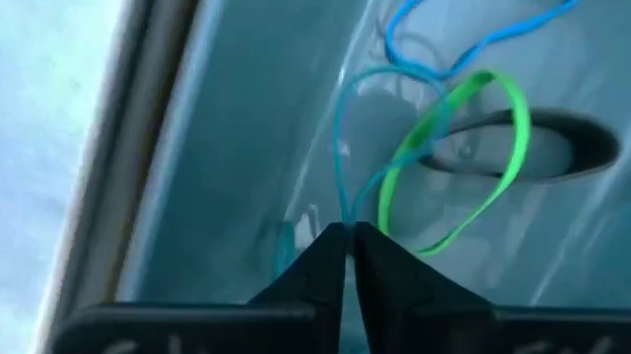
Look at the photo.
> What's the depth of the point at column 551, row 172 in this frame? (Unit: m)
0.127
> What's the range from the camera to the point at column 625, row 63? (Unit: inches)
4.7
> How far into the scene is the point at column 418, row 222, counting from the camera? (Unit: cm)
13.8
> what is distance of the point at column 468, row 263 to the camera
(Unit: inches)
5.4
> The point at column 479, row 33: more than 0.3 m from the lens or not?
no
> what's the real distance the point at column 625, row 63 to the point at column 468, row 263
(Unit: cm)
9.3
